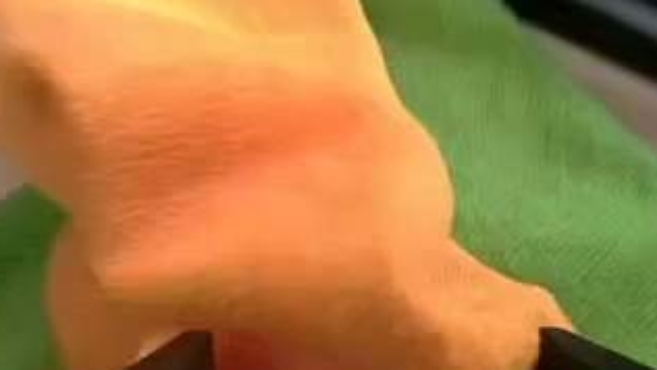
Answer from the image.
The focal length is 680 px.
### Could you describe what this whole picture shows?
This is a blurry close-up of a rumpled orange cloth, with green fabric behind it on both sides. Dark shapes, probably the gripper's fingertips, poke in along the bottom edge. There is also a dark strip in the top right corner.

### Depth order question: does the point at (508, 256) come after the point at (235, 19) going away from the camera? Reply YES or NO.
YES

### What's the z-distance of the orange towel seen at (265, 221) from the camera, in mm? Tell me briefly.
In camera coordinates, the orange towel seen at (265, 221) has a depth of 111 mm.

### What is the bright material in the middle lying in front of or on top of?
Green fabric

